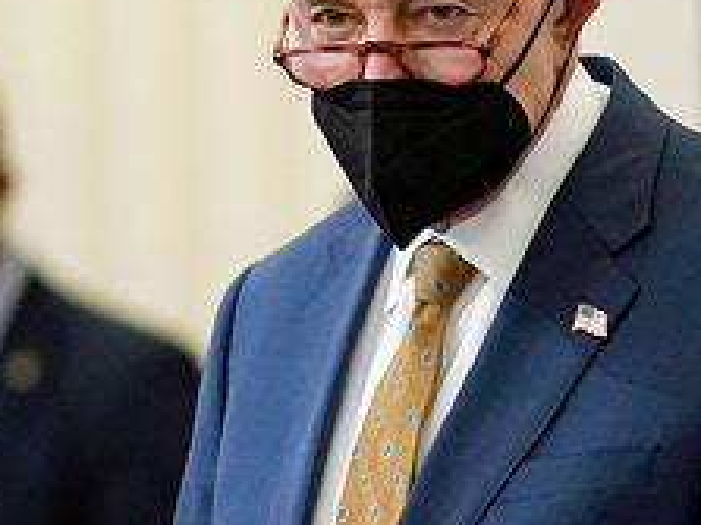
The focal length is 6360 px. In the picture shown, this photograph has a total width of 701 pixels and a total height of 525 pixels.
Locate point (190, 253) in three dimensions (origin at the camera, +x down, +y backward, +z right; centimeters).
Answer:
(-2, -1126, -28)

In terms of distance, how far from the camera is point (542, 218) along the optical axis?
13.9 feet

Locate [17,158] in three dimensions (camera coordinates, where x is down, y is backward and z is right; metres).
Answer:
(-0.18, -11.33, -0.59)

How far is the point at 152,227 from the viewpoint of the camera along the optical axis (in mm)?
11277

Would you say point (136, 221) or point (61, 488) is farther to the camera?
point (136, 221)

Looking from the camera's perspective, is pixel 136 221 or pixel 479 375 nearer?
pixel 479 375

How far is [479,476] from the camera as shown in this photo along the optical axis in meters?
4.09

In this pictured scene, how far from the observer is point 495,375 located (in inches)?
163

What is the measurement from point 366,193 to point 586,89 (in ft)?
0.75

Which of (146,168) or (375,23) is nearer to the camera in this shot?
(375,23)

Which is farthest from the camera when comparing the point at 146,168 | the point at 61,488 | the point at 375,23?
the point at 146,168

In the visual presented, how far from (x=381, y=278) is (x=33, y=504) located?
327 centimetres

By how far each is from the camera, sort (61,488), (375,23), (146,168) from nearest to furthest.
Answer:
(375,23) → (61,488) → (146,168)

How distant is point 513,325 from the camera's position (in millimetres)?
4164

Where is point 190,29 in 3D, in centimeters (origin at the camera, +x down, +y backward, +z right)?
(-41, -1124, -28)

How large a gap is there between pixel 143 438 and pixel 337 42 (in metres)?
3.53

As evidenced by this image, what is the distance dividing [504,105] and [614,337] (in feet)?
0.56

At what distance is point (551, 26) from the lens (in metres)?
4.25

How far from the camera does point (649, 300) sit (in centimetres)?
412

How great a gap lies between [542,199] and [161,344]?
3.70 m

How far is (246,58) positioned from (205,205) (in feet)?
0.91

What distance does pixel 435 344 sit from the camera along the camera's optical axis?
424cm

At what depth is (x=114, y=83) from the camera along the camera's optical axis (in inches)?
446
